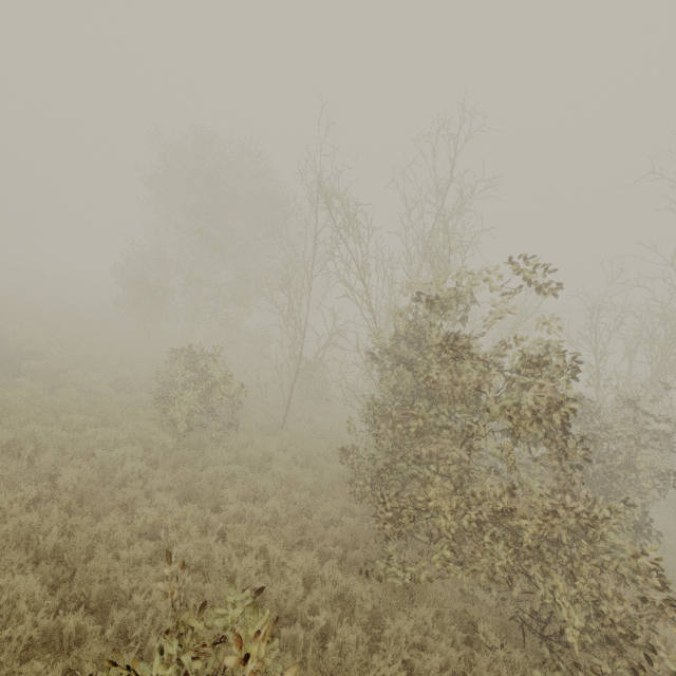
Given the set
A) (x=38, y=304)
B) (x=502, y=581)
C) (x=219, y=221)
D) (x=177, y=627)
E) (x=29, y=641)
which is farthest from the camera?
(x=38, y=304)

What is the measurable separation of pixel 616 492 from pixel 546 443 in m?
6.02

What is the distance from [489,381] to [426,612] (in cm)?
415

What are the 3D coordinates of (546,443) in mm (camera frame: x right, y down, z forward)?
(3325, 1675, 5387)

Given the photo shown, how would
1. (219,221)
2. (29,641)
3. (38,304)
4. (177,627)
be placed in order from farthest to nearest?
(38,304)
(219,221)
(29,641)
(177,627)

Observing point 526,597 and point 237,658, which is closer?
point 237,658

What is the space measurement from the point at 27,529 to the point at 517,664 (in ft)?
27.0

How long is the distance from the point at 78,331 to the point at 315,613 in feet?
66.9

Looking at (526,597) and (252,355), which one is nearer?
(526,597)

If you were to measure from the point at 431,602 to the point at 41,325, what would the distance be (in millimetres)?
22484

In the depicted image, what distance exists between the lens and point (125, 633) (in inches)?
181

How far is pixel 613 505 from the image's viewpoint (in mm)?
5742

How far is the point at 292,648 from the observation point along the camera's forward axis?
5.07 meters

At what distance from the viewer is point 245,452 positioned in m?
9.79

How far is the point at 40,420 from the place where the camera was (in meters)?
8.82

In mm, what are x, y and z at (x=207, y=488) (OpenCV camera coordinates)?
(-2867, 3309, 7430)

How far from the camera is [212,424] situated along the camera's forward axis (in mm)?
11297

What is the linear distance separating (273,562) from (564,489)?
18.7ft

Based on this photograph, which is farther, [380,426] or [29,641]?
[380,426]

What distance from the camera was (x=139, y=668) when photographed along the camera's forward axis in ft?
6.84

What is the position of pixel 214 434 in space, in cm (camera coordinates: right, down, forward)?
(-393, 309, 1080)
